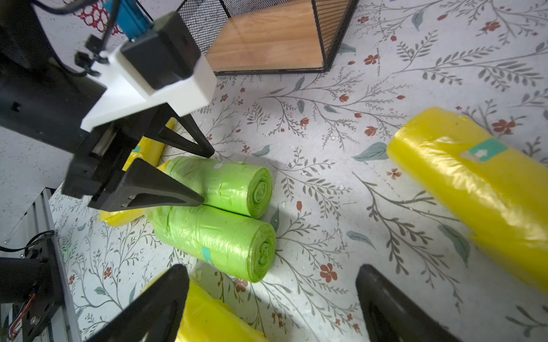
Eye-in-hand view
Would the camera flash's light be stronger by the time it reached the yellow trash-bag roll at (482, 178) than at the green roll at (235, 187)? -> yes
Left or right: which direction should I push the yellow trash-bag roll at (482, 178) to widen its gap from the photo's centre line? -> right
If an ultrasonic sensor beside the lens pinged both, which echo would return first: the green roll at (235, 187) or the yellow trash-bag roll at (482, 178)? -> the yellow trash-bag roll
Which side, right or left, should the arm veer to avoid clipping the yellow trash-bag roll at (482, 178)? -> left
